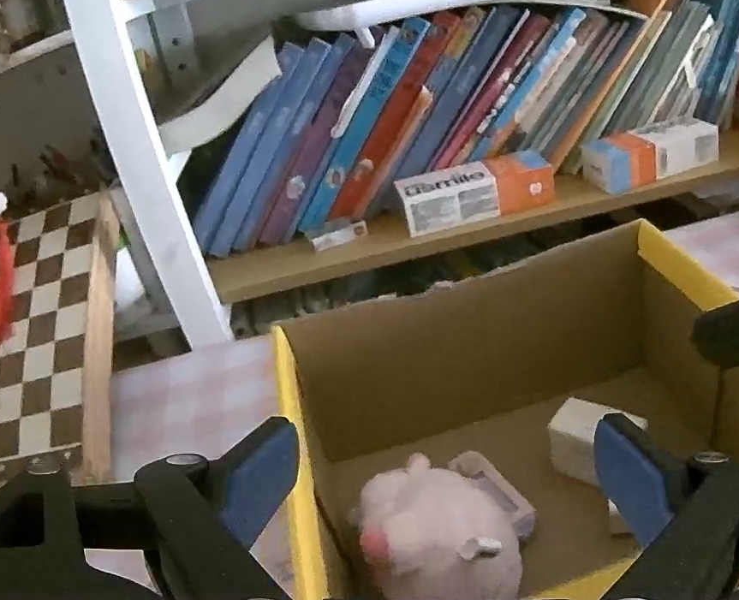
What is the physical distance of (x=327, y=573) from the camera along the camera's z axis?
245 mm

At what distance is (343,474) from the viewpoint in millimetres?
408

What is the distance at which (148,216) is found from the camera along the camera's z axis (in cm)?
51.2

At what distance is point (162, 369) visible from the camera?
563 millimetres

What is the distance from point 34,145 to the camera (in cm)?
73.7

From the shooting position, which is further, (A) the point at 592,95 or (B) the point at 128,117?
(A) the point at 592,95

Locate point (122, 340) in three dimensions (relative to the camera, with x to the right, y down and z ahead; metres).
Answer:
(-0.260, 0.043, 0.635)

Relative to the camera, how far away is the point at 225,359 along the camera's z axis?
0.554 metres

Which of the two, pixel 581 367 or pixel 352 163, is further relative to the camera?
pixel 352 163

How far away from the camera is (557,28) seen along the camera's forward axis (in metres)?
0.552

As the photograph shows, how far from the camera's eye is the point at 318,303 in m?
0.640

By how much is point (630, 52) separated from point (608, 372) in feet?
1.130

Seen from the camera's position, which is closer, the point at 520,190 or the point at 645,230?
the point at 645,230

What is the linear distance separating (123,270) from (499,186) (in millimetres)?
373

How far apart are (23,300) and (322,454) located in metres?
0.309

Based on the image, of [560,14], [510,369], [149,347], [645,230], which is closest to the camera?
[645,230]

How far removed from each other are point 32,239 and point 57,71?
0.954 ft

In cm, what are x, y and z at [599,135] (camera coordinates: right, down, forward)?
(23.3, -16.8, 60.9)

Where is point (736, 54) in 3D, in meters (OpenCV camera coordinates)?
(0.399, -0.272, 0.583)

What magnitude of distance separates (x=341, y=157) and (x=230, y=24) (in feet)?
0.825

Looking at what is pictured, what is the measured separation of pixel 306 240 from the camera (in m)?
0.624

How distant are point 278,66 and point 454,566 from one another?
0.420 meters

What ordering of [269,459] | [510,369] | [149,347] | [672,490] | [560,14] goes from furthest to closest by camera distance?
[149,347], [560,14], [510,369], [269,459], [672,490]
